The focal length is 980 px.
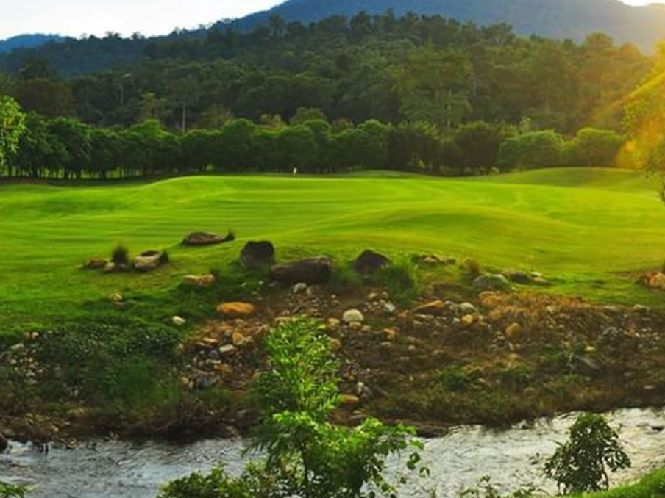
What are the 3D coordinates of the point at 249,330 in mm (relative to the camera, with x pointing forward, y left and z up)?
(26119, 2215, -2173)

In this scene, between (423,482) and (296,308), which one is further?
(296,308)

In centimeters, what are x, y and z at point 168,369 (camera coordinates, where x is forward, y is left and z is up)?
(2369, 400, -292)

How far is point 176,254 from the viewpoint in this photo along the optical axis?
3306 centimetres

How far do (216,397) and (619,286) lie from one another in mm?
14835

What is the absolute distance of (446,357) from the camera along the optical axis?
82.7 feet

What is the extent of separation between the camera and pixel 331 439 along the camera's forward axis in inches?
511

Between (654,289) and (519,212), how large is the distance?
1787cm

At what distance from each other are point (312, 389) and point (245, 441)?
4.36 meters

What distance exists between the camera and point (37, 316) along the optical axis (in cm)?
2608

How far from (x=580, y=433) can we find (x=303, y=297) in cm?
1413

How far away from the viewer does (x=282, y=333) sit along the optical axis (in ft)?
56.4

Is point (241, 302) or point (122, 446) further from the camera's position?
point (241, 302)

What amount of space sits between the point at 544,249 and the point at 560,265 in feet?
10.4

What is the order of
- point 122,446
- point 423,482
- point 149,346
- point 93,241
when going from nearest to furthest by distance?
point 423,482, point 122,446, point 149,346, point 93,241

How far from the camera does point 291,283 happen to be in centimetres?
2918

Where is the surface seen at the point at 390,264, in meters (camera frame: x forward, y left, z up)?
(30.15, -1.78, -0.47)

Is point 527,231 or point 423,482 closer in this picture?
point 423,482

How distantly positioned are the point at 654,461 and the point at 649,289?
536 inches

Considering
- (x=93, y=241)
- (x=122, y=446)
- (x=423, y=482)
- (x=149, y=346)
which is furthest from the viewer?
(x=93, y=241)

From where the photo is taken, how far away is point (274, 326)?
26032 millimetres

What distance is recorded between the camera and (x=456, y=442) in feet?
66.5

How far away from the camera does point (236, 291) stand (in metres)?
28.7
